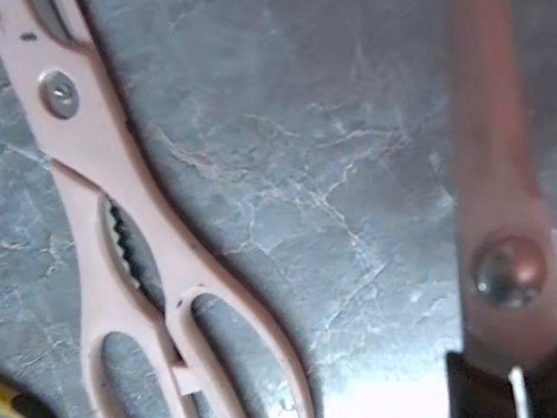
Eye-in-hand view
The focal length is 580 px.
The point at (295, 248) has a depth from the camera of 172 millimeters.
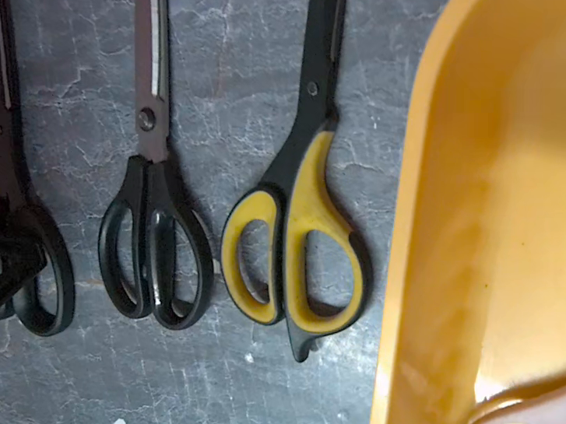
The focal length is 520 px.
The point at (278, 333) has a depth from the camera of 252 millimeters.
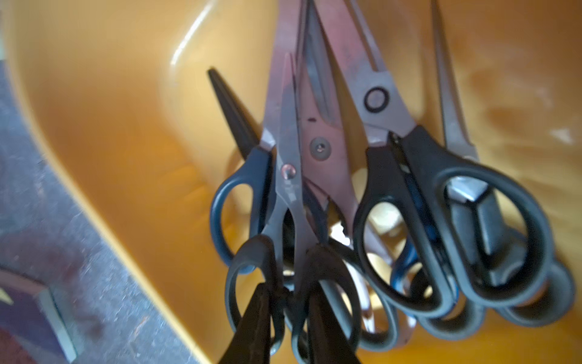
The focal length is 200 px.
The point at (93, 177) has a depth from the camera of 93 millimeters.
